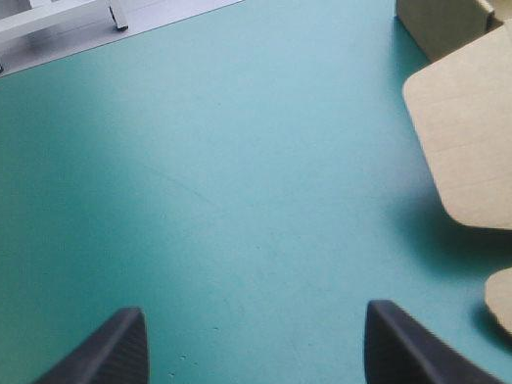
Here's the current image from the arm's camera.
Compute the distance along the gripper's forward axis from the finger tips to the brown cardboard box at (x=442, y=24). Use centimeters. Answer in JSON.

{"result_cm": 39.0}

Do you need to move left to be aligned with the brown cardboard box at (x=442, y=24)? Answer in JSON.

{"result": false}

